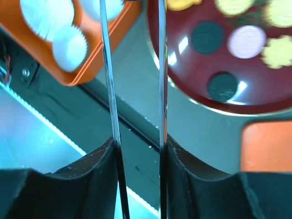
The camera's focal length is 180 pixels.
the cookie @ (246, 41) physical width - 4.9 centimeters
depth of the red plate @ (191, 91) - 29.8 centimeters
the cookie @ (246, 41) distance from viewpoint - 25.5 centimeters
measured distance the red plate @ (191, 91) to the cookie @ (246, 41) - 10.6 centimeters
